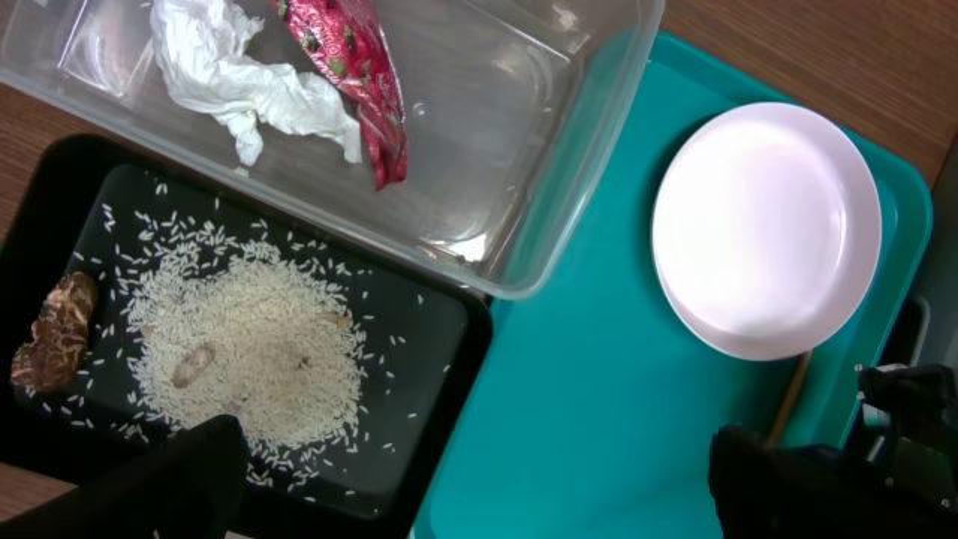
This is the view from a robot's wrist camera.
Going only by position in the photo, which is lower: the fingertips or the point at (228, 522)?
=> the point at (228, 522)
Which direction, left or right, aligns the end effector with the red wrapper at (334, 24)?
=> left
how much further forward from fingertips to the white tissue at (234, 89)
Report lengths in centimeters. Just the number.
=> 21.7
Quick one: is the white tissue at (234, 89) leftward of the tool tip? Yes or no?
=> yes
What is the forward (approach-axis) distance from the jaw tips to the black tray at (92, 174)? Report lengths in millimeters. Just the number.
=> 216
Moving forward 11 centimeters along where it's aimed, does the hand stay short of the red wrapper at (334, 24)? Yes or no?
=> yes
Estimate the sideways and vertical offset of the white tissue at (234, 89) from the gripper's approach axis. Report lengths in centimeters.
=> left 13.9, then up 4.5
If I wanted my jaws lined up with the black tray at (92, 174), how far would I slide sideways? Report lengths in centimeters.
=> left 23.7
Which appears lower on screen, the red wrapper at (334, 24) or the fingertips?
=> the fingertips
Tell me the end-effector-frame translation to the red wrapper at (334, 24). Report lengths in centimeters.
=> left 8.6, then up 7.7, then forward 24.5
